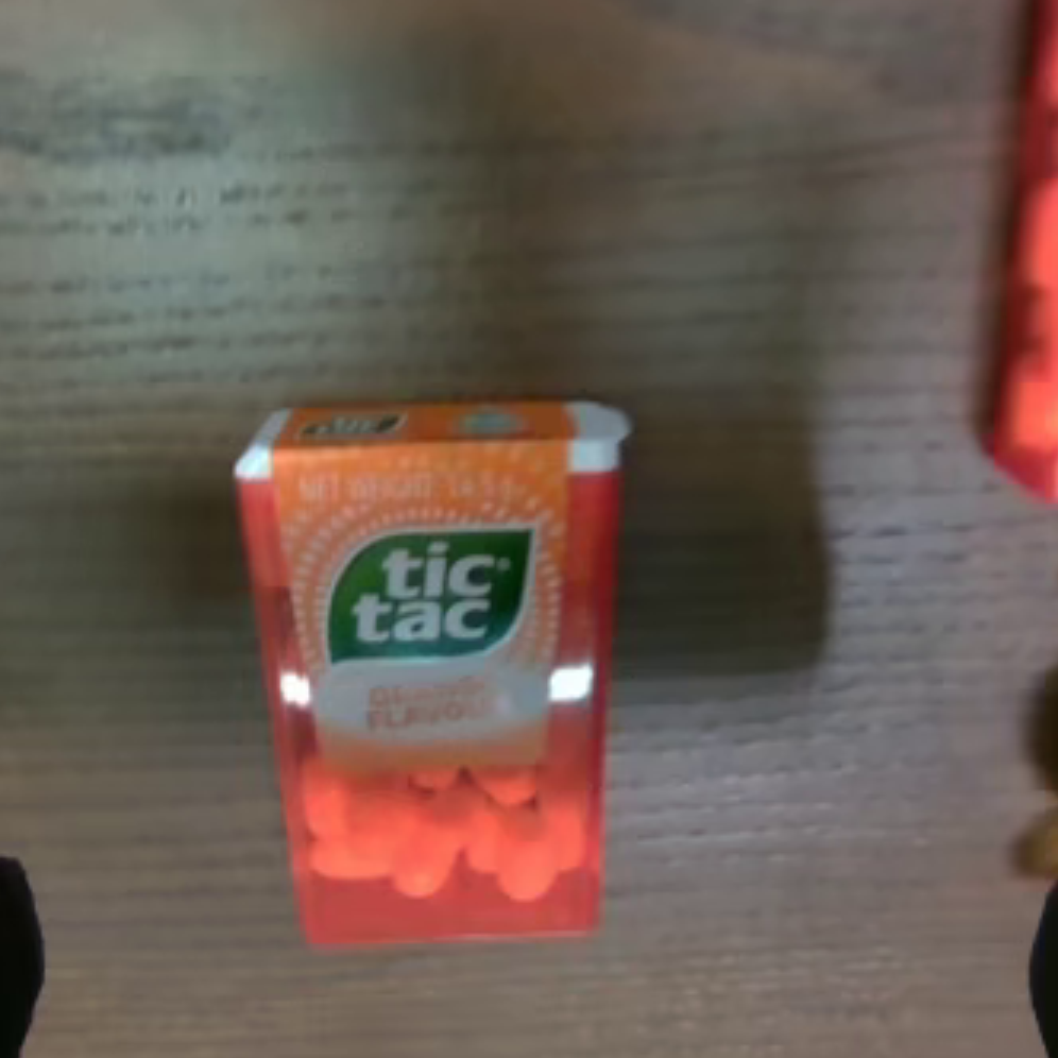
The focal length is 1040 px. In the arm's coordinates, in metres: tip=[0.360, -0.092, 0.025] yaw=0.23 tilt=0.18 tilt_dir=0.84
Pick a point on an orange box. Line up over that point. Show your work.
Orange box: at (441, 683)
Going straight down, the gripper lands at: (500, 805)
Offset right in the picture ≈ -0.006 m
Offset up in the picture ≈ 0.017 m
Picture right, in the arm's axes = (cos(yaw), sin(yaw)) = (cos(0.23), sin(0.23)) = (0.974, 0.228)
Picture up, in the arm's axes = (-sin(yaw), cos(yaw)) = (-0.228, 0.974)
Move = offset right · picture right + offset up · picture up = -0.006 · (0.974, 0.228) + 0.017 · (-0.228, 0.974) = (-0.010, 0.015) m
New position = tip + move = (0.360, -0.092) + (-0.010, 0.015) = (0.350, -0.077) m
Distance to move = √((-0.010)² + 0.015²) = 0.018 m
Lined up before the move (within 0.02 m)? 0.018 < 0.02, so yes
